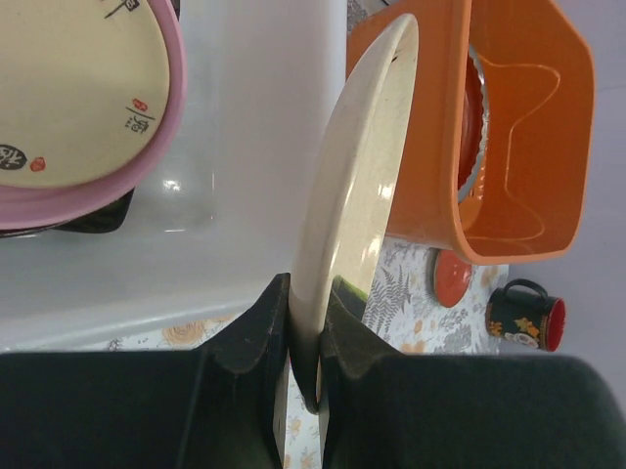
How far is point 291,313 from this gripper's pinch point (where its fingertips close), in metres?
0.040

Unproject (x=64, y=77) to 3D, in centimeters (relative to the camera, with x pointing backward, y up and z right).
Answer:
(-21.7, 9.2, -13.8)

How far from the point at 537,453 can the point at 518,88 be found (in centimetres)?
66.6

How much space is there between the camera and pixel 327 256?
9.4cm

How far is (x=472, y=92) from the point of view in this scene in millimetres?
492

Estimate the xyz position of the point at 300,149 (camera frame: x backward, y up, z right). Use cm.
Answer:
(-28.1, 6.4, -0.3)

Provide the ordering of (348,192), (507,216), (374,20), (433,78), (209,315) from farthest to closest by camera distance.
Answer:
(507,216) → (374,20) → (433,78) → (209,315) → (348,192)

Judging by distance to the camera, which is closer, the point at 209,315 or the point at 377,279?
the point at 209,315

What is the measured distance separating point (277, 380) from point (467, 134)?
0.504 meters

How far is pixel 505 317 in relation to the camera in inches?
28.98

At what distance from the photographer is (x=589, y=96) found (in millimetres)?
523

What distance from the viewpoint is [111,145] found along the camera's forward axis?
229mm

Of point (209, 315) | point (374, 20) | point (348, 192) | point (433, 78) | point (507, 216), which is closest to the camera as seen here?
point (348, 192)

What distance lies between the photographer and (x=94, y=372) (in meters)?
0.033

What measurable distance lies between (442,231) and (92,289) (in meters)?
0.261

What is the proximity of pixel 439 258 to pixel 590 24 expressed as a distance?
40.4cm

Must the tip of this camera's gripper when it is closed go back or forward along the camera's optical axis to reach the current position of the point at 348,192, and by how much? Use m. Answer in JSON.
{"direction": "back", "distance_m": 0.057}

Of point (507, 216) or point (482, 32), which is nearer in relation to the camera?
point (482, 32)

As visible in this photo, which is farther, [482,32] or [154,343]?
[482,32]

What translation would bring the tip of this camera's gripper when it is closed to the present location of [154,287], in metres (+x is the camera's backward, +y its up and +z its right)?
(-0.068, -0.010, -0.085)

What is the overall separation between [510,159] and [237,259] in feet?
1.706

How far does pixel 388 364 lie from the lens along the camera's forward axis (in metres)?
0.034

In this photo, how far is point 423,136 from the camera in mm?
319

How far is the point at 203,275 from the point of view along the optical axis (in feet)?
0.821

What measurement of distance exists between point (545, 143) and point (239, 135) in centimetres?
48.6

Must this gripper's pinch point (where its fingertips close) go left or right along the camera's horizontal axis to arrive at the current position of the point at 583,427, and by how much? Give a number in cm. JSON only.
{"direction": "right", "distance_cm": 2.3}

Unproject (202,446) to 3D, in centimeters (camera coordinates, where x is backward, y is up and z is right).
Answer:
(-4.0, -2.2, -1.1)
